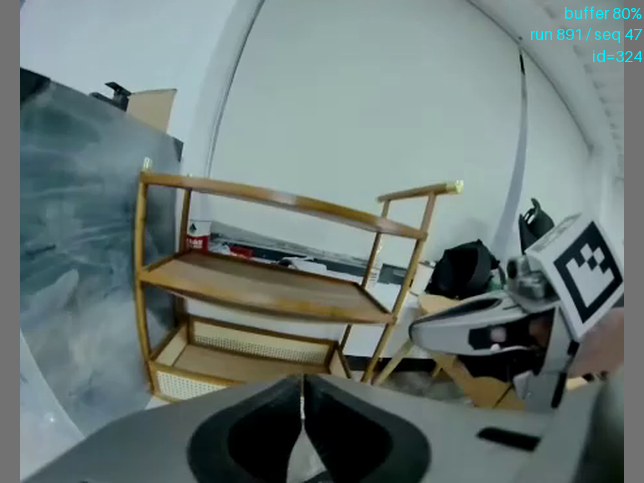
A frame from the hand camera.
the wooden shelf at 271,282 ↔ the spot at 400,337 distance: 640 mm
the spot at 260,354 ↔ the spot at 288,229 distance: 540 mm
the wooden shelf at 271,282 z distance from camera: 547 mm
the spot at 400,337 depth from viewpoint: 796 mm
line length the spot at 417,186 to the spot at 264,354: 1041 mm
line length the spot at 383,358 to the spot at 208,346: 788 mm
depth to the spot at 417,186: 935 mm
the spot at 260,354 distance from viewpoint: 695 mm
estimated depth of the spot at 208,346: 644 mm
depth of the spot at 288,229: 819 mm
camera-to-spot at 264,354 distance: 697 mm
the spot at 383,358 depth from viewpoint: 812 mm
